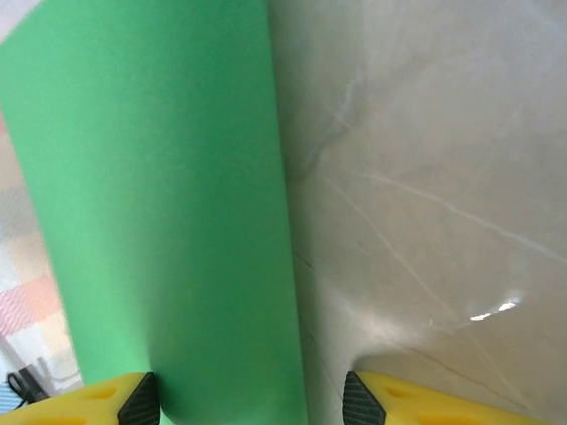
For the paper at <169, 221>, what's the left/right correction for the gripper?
From here, 0.6 inches left.
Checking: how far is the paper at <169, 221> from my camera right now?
Looks like 3.1 inches.
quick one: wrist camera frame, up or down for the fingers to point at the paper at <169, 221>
It's up.
